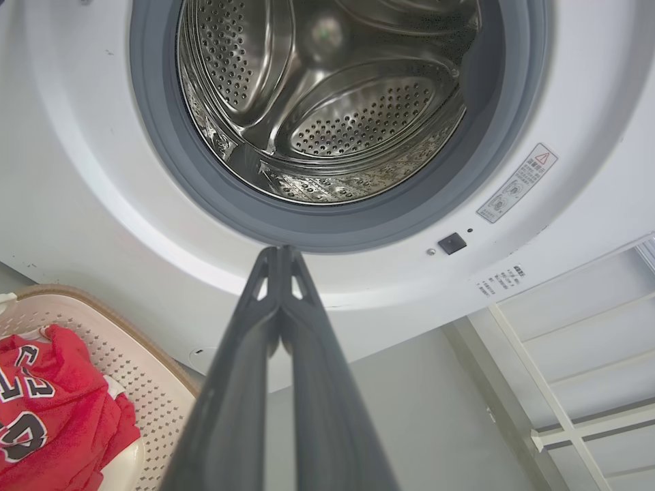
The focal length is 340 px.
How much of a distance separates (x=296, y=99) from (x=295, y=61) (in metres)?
0.070

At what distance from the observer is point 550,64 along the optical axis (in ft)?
0.871

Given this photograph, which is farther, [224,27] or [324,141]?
[324,141]

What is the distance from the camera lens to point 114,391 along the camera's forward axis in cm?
40.6

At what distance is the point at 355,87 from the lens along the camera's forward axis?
0.647 meters

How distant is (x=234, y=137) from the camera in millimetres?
681

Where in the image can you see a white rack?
(602, 341)

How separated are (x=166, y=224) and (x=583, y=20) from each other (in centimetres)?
41.3

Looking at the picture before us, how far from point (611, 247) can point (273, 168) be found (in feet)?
1.824

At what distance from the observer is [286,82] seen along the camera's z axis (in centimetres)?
63.4

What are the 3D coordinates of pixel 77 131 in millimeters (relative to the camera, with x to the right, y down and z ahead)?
(-245, -112, 296)

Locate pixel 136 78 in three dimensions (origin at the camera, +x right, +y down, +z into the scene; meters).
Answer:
(-0.167, -0.147, 0.270)

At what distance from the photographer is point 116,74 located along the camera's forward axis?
269mm

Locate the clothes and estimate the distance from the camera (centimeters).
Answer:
[29, 417], 28.5 centimeters

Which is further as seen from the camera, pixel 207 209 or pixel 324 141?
pixel 324 141

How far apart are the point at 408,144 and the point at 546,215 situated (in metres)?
0.408

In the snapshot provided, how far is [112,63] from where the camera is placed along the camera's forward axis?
0.861 feet

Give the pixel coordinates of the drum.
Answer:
(329, 101)

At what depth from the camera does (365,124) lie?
0.697 metres

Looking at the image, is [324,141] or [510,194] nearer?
[510,194]
